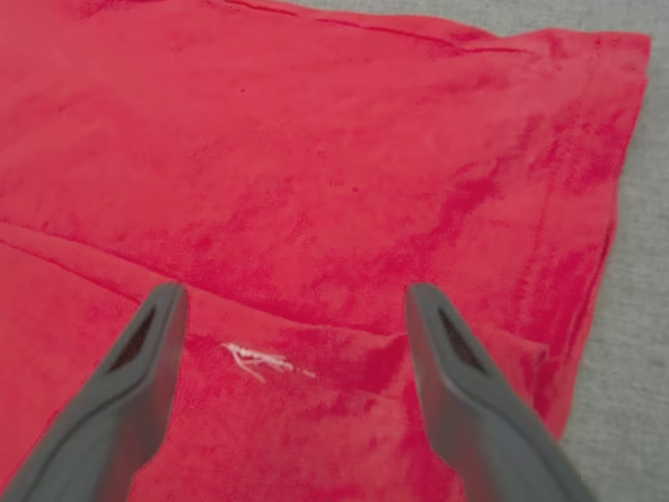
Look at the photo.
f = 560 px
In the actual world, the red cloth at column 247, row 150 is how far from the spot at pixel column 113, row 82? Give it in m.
Approx. 0.078 meters.
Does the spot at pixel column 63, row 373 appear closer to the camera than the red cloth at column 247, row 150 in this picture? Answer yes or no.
Yes.
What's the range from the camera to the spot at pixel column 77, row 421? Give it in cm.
Approx. 7.0 centimeters.
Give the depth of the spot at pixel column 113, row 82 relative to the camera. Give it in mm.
Approx. 230 millimeters.
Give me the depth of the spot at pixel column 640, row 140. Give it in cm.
Approx. 19.3 centimeters.
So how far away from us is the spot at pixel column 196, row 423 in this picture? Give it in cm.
Approx. 14.5 centimeters.
